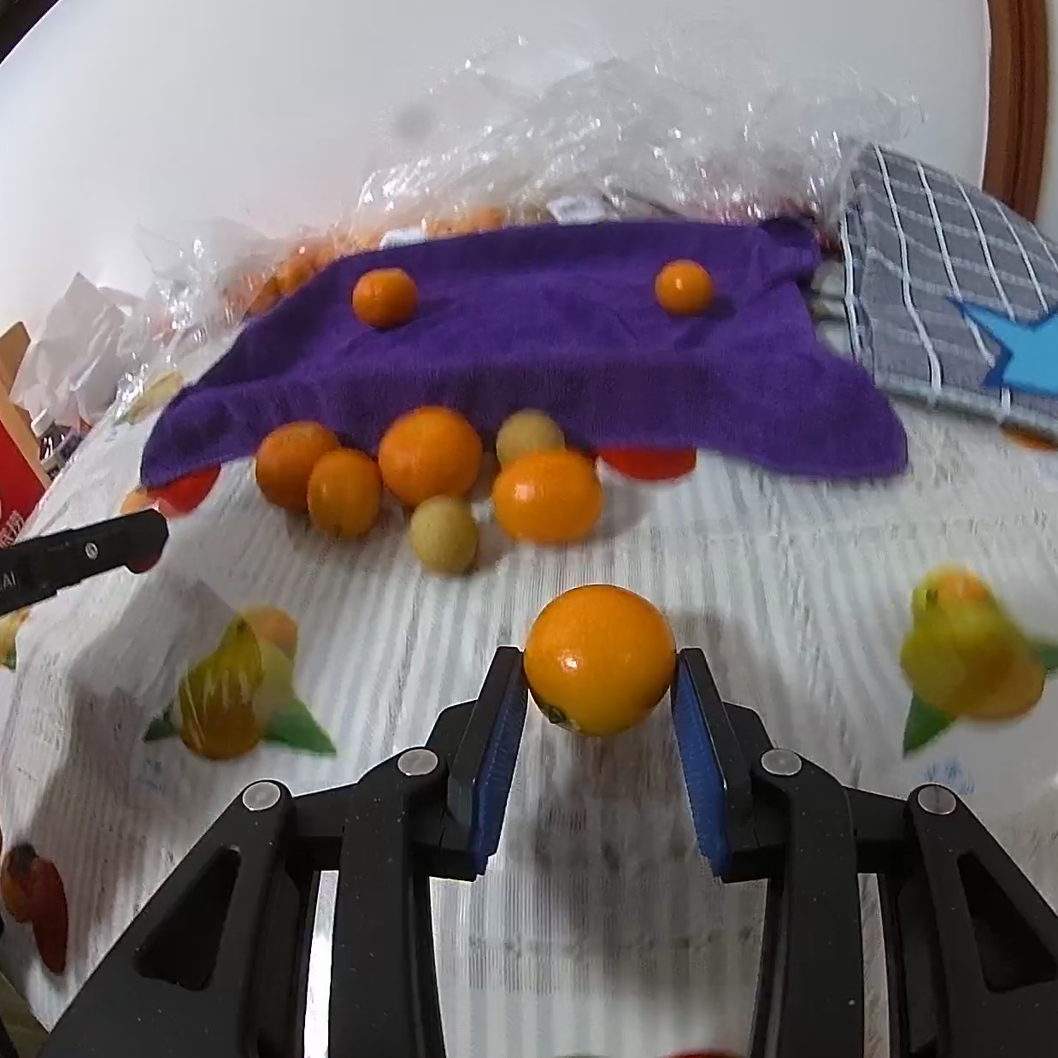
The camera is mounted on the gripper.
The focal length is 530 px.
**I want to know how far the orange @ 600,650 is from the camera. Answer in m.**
It's 0.104 m away.

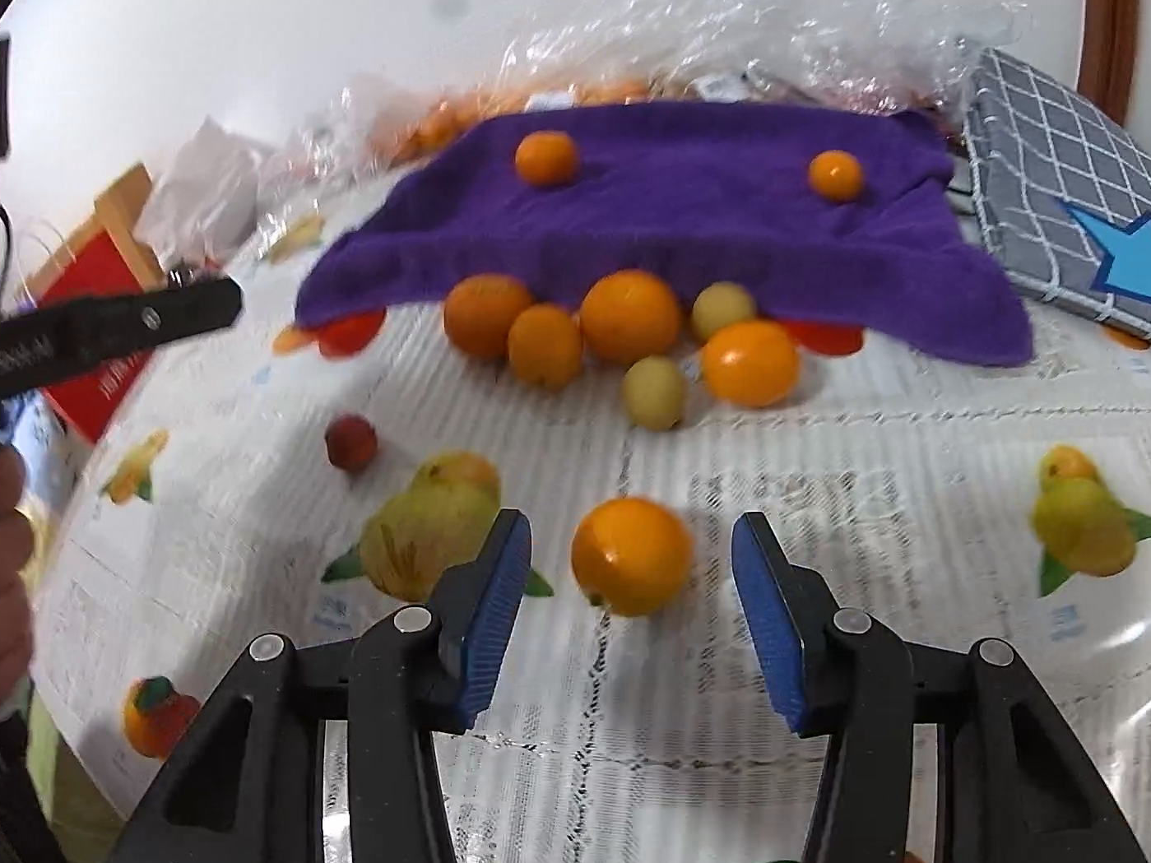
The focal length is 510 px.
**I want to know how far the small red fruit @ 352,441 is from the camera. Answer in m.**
It's 0.182 m away.

